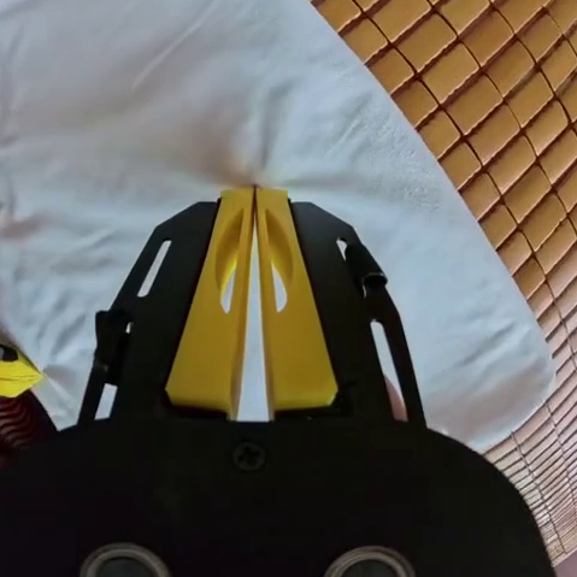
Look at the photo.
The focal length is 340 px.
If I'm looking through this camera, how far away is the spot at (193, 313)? 7.7 cm
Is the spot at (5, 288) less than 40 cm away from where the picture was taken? yes
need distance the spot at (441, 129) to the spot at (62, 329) 27.8 cm
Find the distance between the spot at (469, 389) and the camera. 23.1 cm
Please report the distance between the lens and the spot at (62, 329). 20.8 cm
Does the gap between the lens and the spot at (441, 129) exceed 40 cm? no
